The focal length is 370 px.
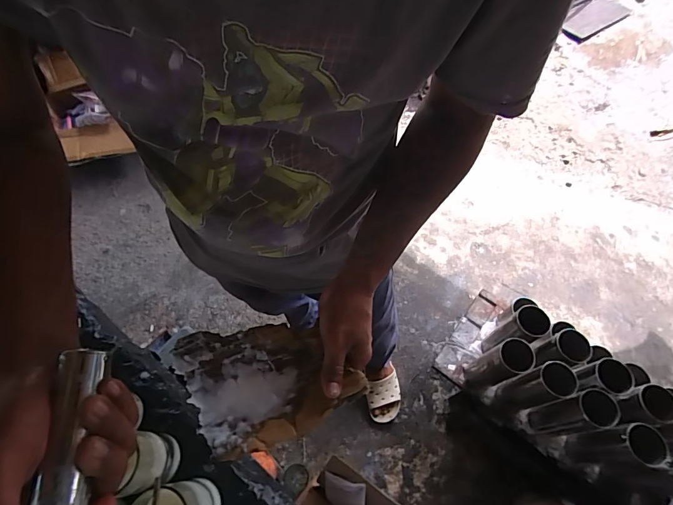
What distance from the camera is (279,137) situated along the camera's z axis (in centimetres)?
31.3

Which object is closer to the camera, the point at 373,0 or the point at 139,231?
the point at 373,0

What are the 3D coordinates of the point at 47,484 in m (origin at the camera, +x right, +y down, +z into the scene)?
(-0.171, 0.137, 0.222)

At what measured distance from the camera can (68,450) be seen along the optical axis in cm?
23.1

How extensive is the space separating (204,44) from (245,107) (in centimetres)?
5.6

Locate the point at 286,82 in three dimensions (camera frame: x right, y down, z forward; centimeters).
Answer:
(-3.5, -11.9, 26.4)

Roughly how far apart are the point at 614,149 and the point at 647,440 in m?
1.405

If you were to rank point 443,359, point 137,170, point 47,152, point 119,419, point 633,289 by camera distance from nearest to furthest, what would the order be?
point 119,419, point 47,152, point 443,359, point 633,289, point 137,170

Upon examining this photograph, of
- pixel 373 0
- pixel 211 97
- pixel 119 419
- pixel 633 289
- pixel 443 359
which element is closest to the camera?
pixel 373 0

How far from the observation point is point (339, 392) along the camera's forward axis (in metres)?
0.388

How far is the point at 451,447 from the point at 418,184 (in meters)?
0.969

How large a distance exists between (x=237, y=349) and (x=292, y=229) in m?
0.144

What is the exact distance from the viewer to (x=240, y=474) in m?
0.503

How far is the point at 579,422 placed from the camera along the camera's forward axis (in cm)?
77.6

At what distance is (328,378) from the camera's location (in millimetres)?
389

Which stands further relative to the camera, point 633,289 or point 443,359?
point 633,289

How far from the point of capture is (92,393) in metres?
0.246

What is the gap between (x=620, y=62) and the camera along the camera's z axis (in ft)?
6.192

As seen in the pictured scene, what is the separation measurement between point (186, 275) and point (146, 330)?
0.220 meters

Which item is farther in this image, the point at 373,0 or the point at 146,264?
the point at 146,264

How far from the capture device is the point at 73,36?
8.77 inches

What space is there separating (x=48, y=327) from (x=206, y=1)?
0.822 feet

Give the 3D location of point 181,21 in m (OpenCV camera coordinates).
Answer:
(-0.090, -0.133, 0.216)
